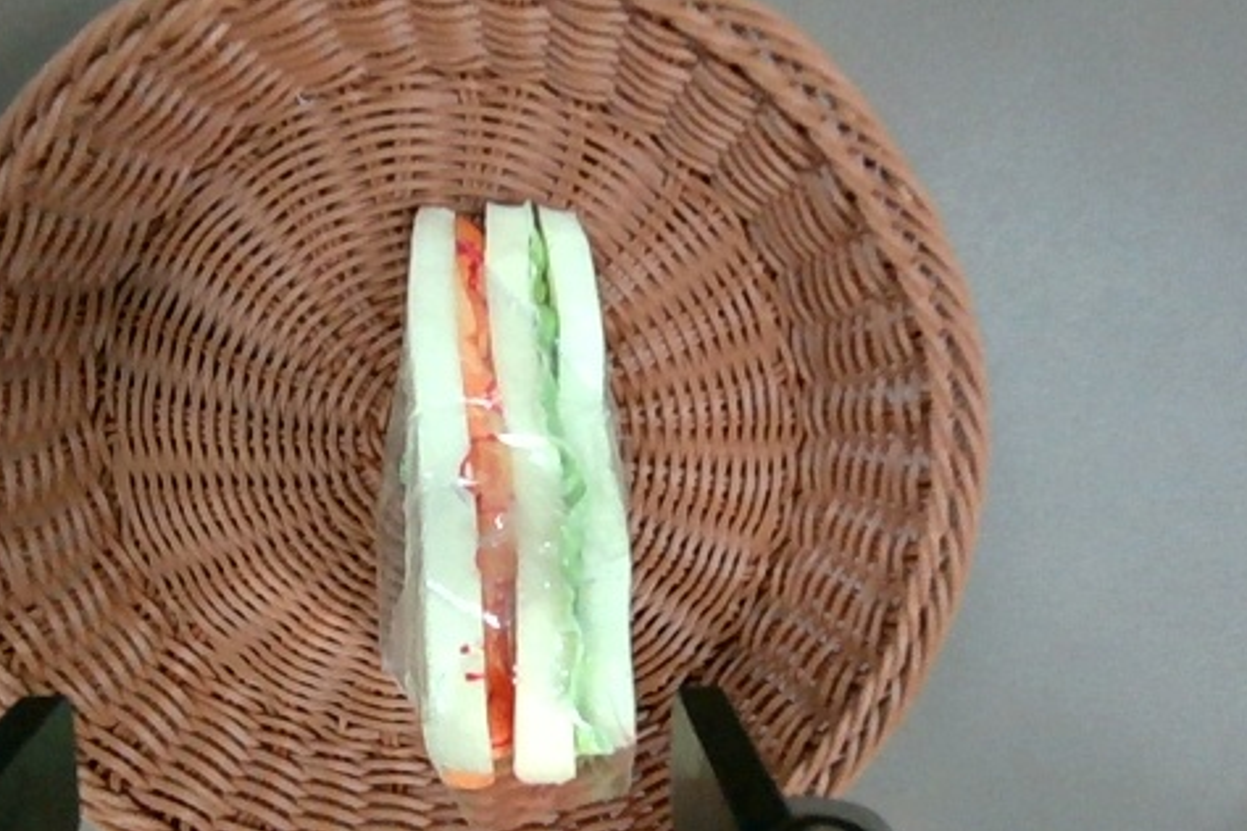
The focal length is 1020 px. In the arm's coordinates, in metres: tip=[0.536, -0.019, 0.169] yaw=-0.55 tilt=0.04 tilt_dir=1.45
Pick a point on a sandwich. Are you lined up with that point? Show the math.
Sandwich: at (516, 495)
Spot straight below the gripper: (461, 575)
Error right in the picture ~ 0.011 m
Error up in the picture ~ 0.014 m
Picture right, in the arm's axes = (cos(yaw), sin(yaw)) = (cos(-0.55), sin(-0.55)) = (0.853, -0.523)
Picture up, in the arm's axes = (-sin(yaw), cos(yaw)) = (0.523, 0.853)
Move = error right * picture right + error up * picture up = 0.011 * (0.853, -0.523) + 0.014 * (0.523, 0.853) = (0.017, 0.006) m
Target = tip + move = (0.536, -0.019) + (0.017, 0.006) = (0.553, -0.013) m
Length of the move = sqrt(0.017**2 + 0.006**2) = 0.018 m
Lined up (within 0.02 m)? 0.018 < 0.02, so yes
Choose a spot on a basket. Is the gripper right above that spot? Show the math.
Basket: at (143, 411)
Spot straight below the gripper: (461, 575)
Error right in the picture ~ -0.103 m
Error up in the picture ~ 0.021 m
Picture right, in the arm's axes = (cos(yaw), sin(yaw)) = (cos(-0.55), sin(-0.55)) = (0.853, -0.523)
Picture up, in the arm's axes = (-sin(yaw), cos(yaw)) = (0.523, 0.853)
Move = error right * picture right + error up * picture up = -0.103 * (0.853, -0.523) + 0.021 * (0.523, 0.853) = (-0.077, 0.072) m
Target = tip + move = (0.536, -0.019) + (-0.077, 0.072) = (0.459, 0.053) m
Length of the move = sqrt((-0.077)**2 + 0.072**2) = 0.105 m
Lined up (within 0.02 m)? 0.105 >= 0.02, so no
